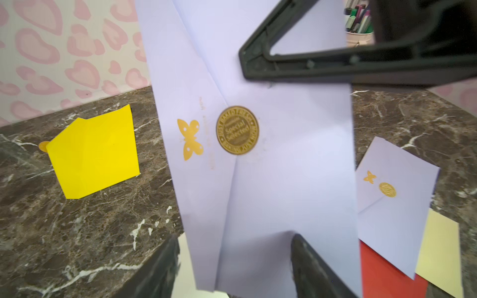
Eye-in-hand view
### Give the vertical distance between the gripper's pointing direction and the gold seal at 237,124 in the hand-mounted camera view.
5.8 centimeters up

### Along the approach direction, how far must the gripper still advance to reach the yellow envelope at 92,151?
26.0 centimeters

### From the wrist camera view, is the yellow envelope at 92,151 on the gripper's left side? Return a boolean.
True

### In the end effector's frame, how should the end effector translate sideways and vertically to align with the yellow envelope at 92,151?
30.8 centimeters left / 8.2 centimeters down

